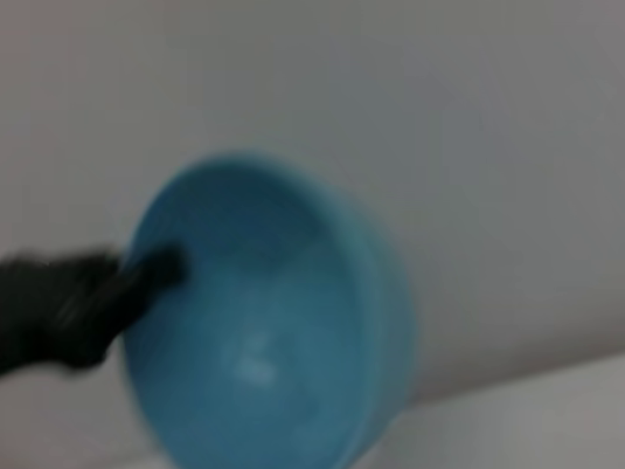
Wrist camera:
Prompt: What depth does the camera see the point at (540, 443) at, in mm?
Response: 404

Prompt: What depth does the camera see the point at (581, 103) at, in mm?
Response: 380

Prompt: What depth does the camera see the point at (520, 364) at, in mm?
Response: 482

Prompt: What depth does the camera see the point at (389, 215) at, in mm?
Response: 442

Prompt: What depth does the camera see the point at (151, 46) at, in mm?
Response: 413

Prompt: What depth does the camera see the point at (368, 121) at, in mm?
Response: 412

